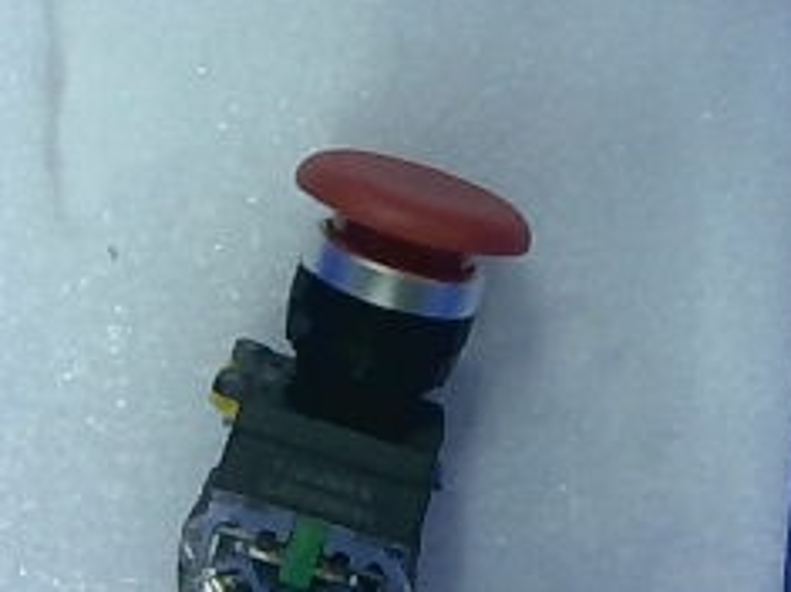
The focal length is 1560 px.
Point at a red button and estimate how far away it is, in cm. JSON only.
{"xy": [419, 206], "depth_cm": 23.5}
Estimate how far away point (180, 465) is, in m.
0.270
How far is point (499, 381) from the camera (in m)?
0.273
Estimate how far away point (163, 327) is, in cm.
26.9
